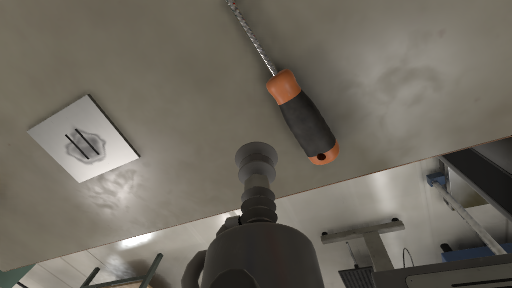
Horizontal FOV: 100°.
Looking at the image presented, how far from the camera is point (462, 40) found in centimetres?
17.7

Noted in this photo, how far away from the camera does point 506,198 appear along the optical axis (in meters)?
0.434

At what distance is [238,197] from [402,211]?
4.815 ft

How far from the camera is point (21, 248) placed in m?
0.434

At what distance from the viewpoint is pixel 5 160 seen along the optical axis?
0.313 m

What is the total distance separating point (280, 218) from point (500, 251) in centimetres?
103.6

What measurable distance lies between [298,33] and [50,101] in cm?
29.2

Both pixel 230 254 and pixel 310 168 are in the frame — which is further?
pixel 310 168

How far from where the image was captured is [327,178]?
260 millimetres

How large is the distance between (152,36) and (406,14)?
8.74 inches

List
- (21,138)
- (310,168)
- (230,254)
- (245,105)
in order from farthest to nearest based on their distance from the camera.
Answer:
(21,138), (310,168), (245,105), (230,254)

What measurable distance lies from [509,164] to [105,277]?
3.086m

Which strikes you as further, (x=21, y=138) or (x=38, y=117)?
(x=21, y=138)

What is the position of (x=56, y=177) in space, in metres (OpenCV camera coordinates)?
(-0.295, 0.050, 0.318)

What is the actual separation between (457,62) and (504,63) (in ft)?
0.119

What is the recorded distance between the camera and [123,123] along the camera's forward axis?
0.257 meters

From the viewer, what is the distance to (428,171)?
119.7 centimetres

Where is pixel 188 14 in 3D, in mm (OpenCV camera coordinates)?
(-60, -116, 192)

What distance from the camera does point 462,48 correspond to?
18.0cm

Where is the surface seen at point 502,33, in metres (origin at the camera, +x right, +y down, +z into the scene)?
(0.197, -0.088, 0.172)

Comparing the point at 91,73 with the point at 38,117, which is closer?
the point at 91,73

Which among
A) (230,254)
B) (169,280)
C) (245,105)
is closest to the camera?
(230,254)

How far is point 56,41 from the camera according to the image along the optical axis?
21.8cm
